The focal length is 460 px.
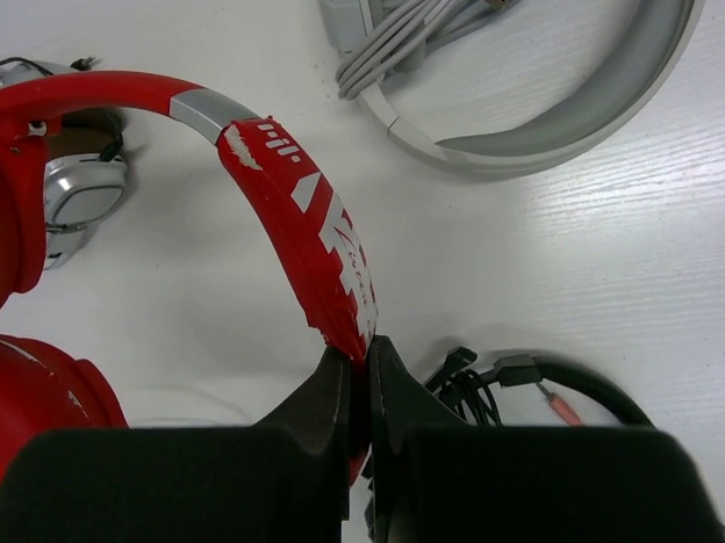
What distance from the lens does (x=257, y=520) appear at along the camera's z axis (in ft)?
0.096

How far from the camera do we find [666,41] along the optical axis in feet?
0.698

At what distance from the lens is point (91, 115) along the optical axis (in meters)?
0.331

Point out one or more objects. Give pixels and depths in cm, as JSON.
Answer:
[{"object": "red headband", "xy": [303, 212], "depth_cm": 11.0}]

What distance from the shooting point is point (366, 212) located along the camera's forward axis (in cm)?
32.1

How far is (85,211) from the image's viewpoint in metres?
0.348

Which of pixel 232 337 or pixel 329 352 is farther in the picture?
pixel 232 337

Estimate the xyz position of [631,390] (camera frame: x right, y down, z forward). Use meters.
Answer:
(0.172, 0.076, 0.286)

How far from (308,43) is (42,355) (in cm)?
25.3

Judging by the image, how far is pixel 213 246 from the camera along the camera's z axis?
362 millimetres

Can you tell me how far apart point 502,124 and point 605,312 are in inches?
5.33

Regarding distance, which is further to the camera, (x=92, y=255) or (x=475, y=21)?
(x=92, y=255)

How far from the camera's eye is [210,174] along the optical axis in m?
0.353

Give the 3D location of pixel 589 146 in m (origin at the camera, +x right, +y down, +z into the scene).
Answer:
(0.112, -0.061, 0.222)

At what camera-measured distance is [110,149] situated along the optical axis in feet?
1.094

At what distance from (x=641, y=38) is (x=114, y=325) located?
43.3cm

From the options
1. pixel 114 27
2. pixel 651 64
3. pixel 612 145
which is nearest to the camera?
pixel 651 64

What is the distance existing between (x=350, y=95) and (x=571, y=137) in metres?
0.116
